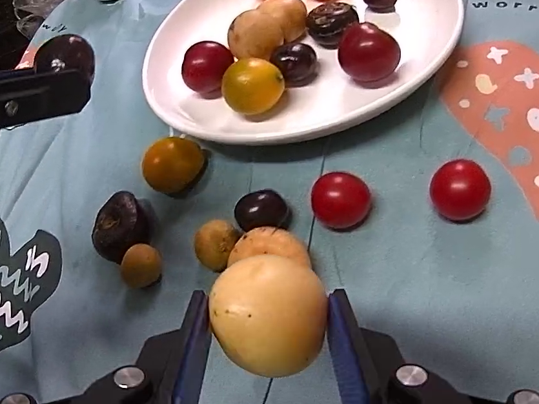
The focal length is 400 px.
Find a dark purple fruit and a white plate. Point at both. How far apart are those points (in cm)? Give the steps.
Dark purple fruit: at (296, 60), depth ≈ 25.4 cm
White plate: at (425, 22), depth ≈ 25.8 cm
Offset in the image plane ≈ 10.5 cm
Depth offset = 25.8 - 25.4 = 0.4 cm
Straight-line distance = √(offset in the image plane² + depth offset²) = √(10.5² + 0.4²) = 10.5 cm
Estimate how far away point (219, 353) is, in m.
0.204
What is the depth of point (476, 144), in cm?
21.1
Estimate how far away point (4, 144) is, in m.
0.385
